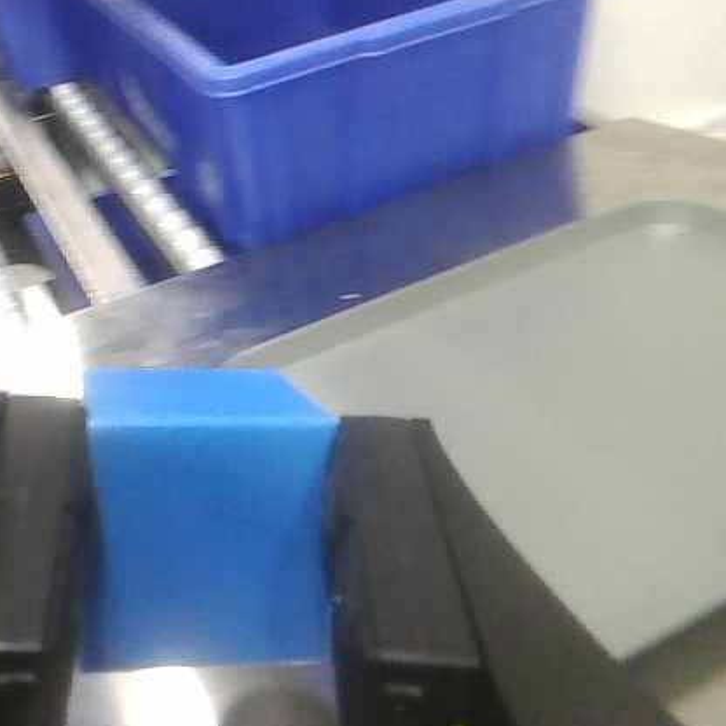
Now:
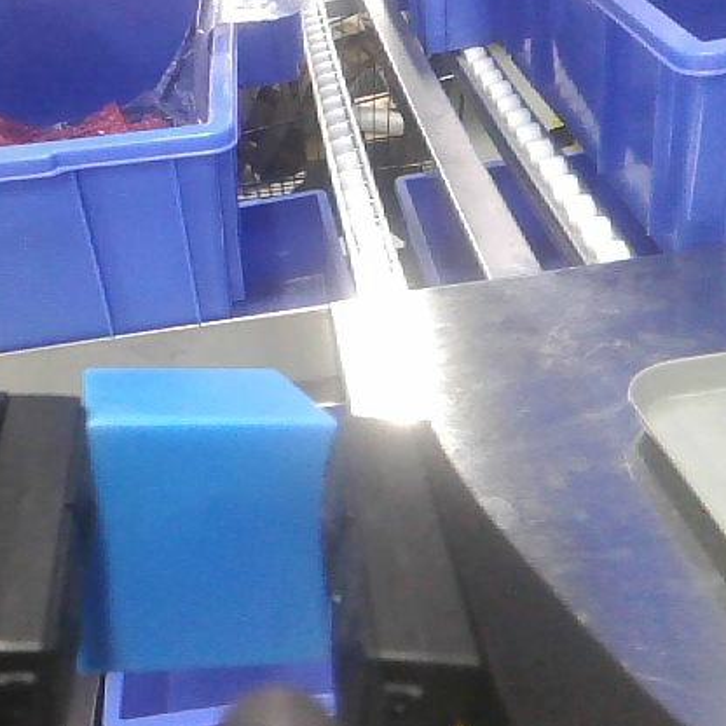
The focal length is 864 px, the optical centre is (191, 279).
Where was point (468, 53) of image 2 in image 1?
[57, 89]
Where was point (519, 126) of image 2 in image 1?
[111, 155]
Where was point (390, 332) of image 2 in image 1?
[9, 376]
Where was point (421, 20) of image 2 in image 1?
[8, 60]
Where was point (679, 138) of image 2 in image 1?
[233, 151]
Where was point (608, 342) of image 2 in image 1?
[204, 344]
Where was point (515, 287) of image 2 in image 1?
[120, 308]
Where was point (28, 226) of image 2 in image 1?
out of view
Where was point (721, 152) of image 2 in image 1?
[267, 159]
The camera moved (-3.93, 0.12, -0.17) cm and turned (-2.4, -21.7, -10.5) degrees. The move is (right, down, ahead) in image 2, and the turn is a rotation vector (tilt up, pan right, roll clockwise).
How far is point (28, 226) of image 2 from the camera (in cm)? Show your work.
In image 1: out of view, so can't triangulate
Depth ≈ 57.9 cm
